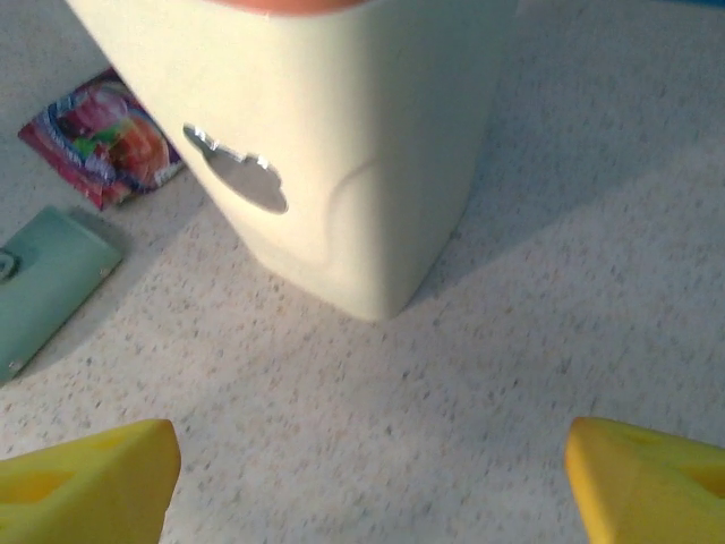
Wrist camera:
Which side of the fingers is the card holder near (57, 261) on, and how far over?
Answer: To be in line with the card holder, the fingertips should slide 199mm left.
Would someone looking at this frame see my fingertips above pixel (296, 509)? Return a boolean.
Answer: True.
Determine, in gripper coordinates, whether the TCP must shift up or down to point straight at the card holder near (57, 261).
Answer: For pointing at the card holder near (57, 261), the required vertical shift in the gripper frame is down.
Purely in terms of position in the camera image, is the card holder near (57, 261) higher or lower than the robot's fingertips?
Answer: The card holder near (57, 261) is higher in the camera image.
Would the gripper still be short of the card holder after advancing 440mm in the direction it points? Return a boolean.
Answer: false
